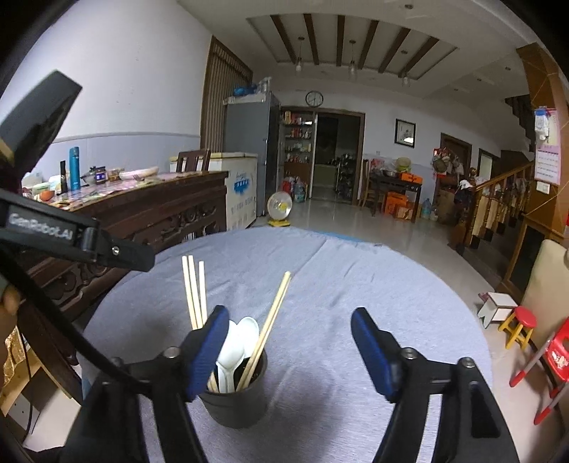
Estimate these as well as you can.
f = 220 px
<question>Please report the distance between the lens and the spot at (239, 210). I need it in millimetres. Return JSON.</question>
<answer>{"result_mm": 2275}</answer>
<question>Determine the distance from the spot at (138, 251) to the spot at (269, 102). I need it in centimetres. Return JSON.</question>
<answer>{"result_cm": 309.1}</answer>
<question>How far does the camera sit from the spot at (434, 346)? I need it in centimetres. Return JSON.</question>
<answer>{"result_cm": 30.9}</answer>
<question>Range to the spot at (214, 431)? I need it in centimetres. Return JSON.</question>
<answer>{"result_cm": 17.9}</answer>
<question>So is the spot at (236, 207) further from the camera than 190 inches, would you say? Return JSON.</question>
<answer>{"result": false}</answer>
